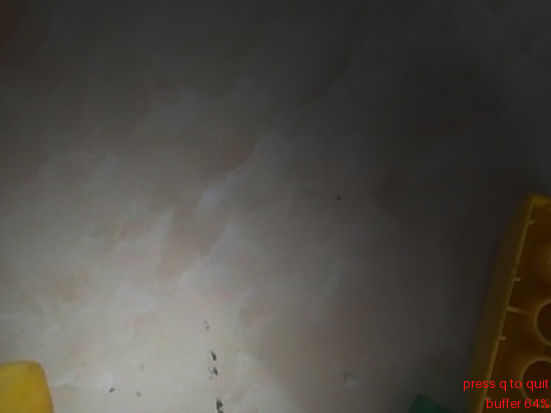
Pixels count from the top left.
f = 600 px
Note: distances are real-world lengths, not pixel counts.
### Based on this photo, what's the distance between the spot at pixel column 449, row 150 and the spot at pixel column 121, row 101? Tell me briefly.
About 107 millimeters, straight-line.

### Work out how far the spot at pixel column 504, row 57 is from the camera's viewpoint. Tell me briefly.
Roughly 187 millimeters from the viewpoint.

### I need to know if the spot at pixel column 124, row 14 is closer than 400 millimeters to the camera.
Yes.

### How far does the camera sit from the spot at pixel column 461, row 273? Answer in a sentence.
That's 183 millimeters.

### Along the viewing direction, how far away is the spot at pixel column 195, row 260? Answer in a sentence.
The depth is 191 millimeters.

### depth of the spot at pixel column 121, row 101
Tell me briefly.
Around 198 millimeters.

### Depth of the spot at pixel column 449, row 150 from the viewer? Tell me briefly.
Estimated at 186 millimeters.

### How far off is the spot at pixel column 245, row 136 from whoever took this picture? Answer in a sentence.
That's 193 millimeters.

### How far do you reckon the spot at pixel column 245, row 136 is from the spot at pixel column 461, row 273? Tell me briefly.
80 millimeters or so.

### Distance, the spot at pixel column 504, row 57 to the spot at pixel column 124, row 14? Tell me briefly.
Just about 126 millimeters.

